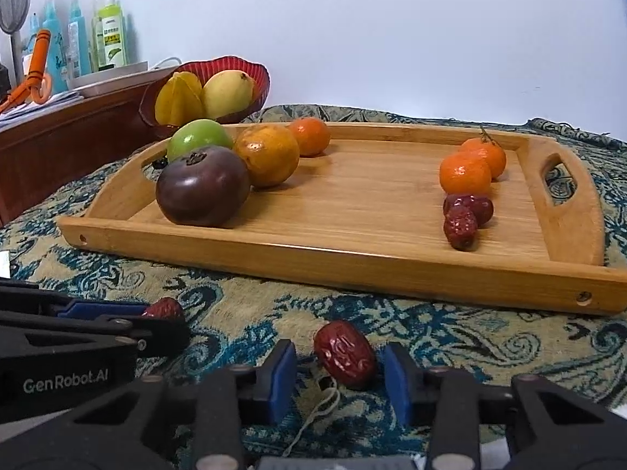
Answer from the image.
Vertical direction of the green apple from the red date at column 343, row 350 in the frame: up
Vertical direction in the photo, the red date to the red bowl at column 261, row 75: up.
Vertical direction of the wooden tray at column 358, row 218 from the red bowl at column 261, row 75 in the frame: down
